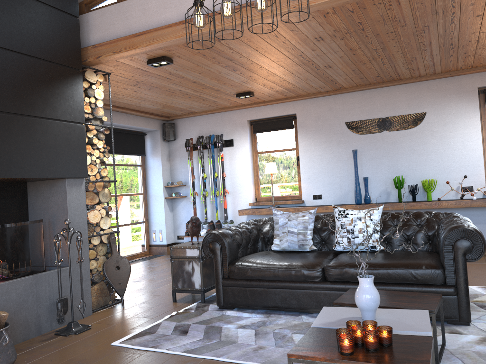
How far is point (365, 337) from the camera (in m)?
2.080
